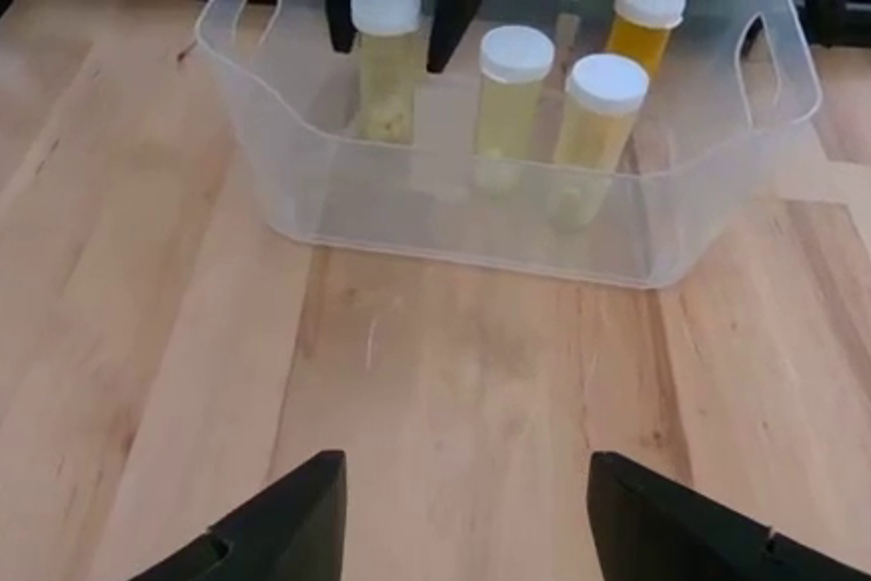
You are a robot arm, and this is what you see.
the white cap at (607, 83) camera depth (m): 0.220
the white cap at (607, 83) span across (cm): 2.7
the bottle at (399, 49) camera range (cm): 25.1
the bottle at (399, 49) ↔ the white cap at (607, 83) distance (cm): 8.2
